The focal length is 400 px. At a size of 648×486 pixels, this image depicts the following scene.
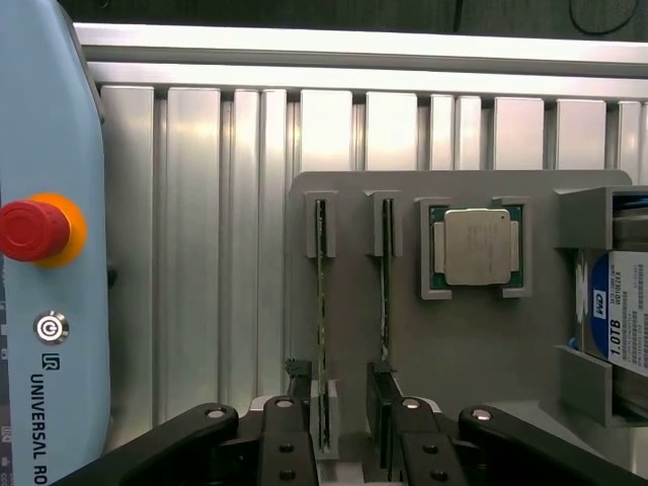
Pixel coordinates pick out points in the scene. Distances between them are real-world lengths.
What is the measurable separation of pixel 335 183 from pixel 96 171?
128 millimetres

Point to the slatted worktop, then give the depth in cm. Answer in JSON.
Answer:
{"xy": [204, 254], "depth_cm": 24.1}

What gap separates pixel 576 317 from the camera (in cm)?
23.5

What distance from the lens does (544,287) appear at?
24.1 centimetres

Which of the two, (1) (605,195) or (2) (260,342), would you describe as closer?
(1) (605,195)

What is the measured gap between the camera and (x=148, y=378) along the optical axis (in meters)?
0.240

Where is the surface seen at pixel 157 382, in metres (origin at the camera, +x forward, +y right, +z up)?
(0.243, -0.102, -0.082)

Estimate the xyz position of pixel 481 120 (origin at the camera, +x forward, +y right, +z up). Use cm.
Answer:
(25.0, 10.0, 8.0)

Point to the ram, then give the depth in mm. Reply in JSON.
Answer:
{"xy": [323, 305], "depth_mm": 229}

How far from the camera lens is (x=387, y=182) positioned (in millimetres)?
236

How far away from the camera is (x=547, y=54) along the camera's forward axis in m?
0.246

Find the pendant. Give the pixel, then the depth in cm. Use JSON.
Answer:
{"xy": [52, 152], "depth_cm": 19.7}

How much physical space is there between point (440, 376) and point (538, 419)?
0.189 feet

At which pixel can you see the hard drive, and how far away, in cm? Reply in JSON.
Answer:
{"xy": [627, 315], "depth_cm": 19.6}

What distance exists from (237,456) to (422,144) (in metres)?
0.206

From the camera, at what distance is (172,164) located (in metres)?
0.240

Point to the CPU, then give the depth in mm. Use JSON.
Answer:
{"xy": [477, 246], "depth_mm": 224}

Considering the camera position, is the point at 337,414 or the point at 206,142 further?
the point at 206,142

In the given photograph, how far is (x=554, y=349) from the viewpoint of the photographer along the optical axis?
0.793 ft

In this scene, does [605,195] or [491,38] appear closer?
[605,195]

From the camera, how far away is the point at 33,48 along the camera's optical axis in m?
0.195

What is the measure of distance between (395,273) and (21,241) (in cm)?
19.0

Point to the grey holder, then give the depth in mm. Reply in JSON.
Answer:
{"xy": [332, 437], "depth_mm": 217}
